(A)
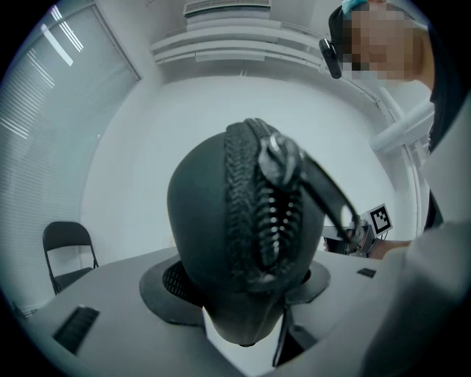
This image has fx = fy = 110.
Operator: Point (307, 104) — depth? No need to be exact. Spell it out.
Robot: Eighty-nine centimetres.
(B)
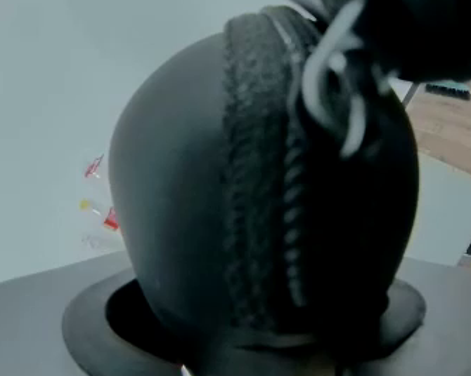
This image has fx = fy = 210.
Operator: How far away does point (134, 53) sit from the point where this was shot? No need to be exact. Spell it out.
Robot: Forty-three centimetres.
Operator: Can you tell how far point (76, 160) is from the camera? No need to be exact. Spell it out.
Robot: Fifty-one centimetres.
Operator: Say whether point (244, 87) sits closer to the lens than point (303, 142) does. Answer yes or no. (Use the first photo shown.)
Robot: No.
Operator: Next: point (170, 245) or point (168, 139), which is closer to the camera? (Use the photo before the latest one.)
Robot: Point (170, 245).
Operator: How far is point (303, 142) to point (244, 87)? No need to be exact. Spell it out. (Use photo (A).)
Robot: Eighty-eight centimetres.
